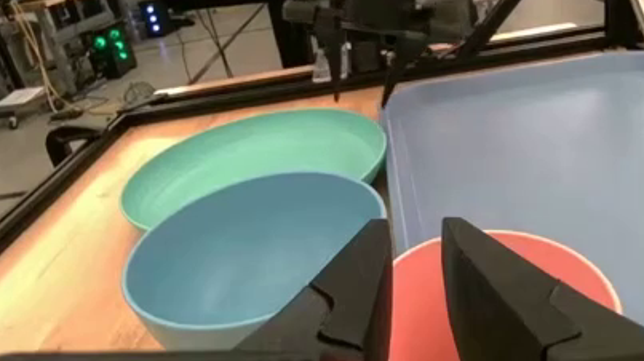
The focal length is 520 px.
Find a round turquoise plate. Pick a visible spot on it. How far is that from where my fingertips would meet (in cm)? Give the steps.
Where the fingertips would meet: pixel (410, 235), depth: about 11.0 cm
Round turquoise plate: pixel (306, 139), depth: about 60.8 cm
Ahead = object depth - fingertip depth = 60.8 - 11.0 = 49.8 cm
Right of the fingertips: about -7.6 cm
Down from the fingertips: about -2.6 cm
Straight-line distance = sqrt(ahead^2 + right^2 + down^2) = sqrt(49.8^2 + (-7.6)^2 + (-2.6)^2) = 50.4 cm
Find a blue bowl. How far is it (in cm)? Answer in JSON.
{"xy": [224, 261], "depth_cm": 37.4}
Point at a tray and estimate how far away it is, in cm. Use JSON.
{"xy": [619, 154], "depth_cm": 45.6}
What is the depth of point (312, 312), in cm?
6.7
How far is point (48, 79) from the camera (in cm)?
409.2
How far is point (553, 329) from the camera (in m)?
0.06
